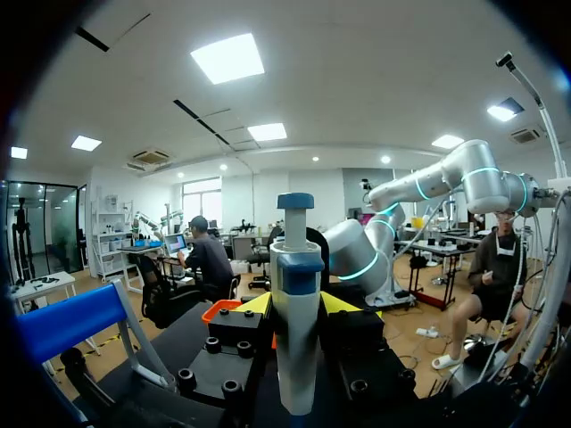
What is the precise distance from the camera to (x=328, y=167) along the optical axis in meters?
5.229

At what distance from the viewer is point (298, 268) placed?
0.083 m

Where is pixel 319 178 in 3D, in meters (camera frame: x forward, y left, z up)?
(5.364, -0.743, 1.287)

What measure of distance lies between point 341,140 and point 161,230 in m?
3.644

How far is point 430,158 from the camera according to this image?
3.850 metres

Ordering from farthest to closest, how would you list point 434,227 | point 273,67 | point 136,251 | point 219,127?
point 434,227
point 219,127
point 136,251
point 273,67

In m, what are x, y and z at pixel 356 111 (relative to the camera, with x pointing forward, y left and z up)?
(2.334, -0.917, 1.656)

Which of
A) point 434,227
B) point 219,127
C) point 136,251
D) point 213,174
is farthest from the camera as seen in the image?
point 213,174

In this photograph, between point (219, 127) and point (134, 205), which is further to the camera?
point (134, 205)

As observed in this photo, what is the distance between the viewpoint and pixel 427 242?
207.2 cm

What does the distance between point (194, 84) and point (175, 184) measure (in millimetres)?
5052

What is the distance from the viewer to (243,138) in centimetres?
321.2

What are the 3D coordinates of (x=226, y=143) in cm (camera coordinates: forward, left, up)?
(328.7, 132.5, 156.0)

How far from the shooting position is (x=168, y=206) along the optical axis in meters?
2.616

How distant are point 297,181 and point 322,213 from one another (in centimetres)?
116.7

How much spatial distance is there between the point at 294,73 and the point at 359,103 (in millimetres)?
1057

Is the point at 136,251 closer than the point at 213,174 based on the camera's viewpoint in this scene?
Yes

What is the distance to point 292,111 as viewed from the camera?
2.403 metres

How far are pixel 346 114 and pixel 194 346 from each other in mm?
3080

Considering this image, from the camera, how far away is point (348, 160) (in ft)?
15.011

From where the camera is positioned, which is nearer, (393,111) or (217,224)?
(393,111)

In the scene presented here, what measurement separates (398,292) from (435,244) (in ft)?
2.554

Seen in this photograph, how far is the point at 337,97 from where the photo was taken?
6.626ft
